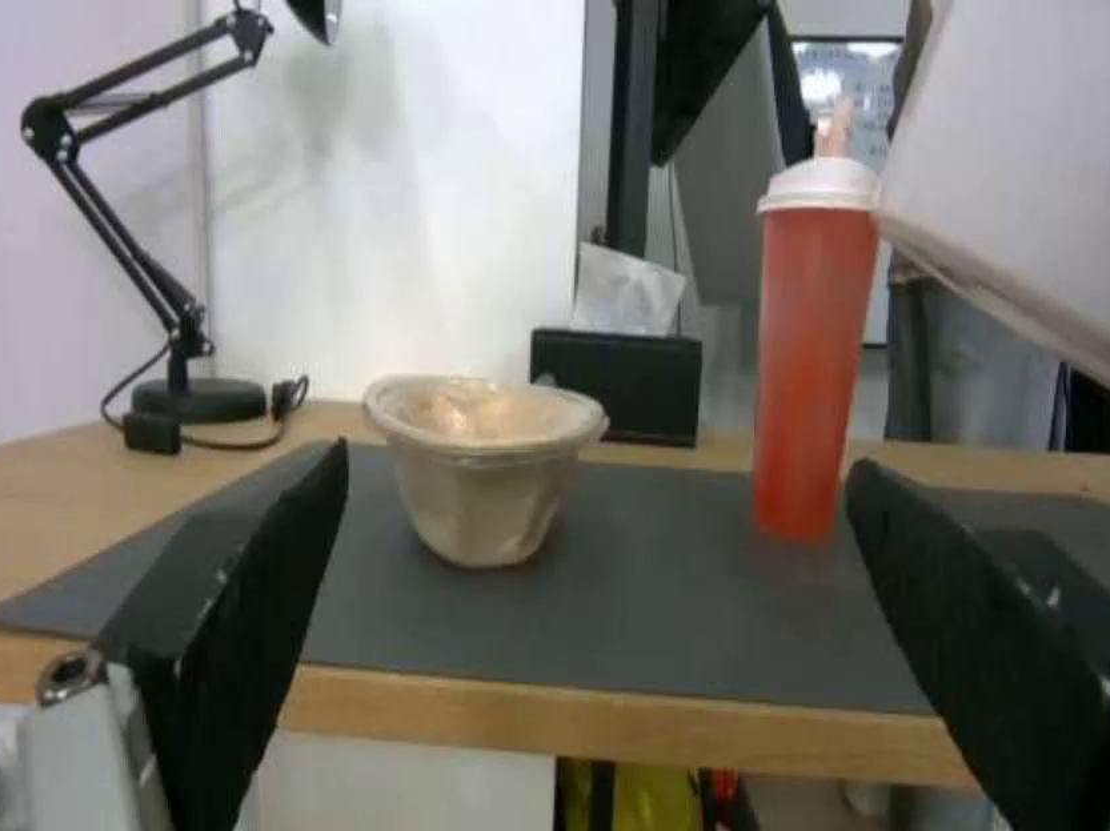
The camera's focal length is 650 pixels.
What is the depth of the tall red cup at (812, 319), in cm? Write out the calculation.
Physical size: about 6.9 cm
Edge pixels: (758, 318), (866, 320)
Size in pixels = sqrt((866 - 758)^2 + (320 - 318)^2) = 108 px
Depth = focal length * physical size / size in pixels = 650 * 6.9 / 108 = 41.5 cm
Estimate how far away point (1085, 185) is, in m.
0.236
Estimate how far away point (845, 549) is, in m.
0.449
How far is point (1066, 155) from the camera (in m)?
0.238
